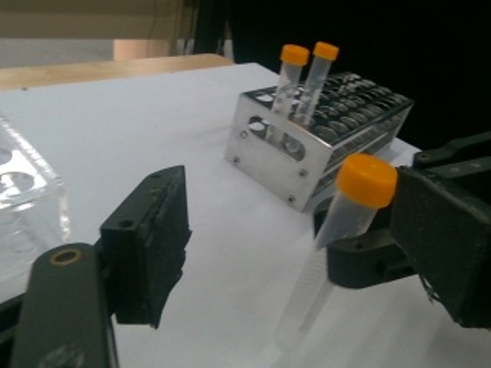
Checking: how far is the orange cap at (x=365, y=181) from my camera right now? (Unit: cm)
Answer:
11 cm
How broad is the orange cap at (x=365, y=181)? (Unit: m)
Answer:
0.02 m
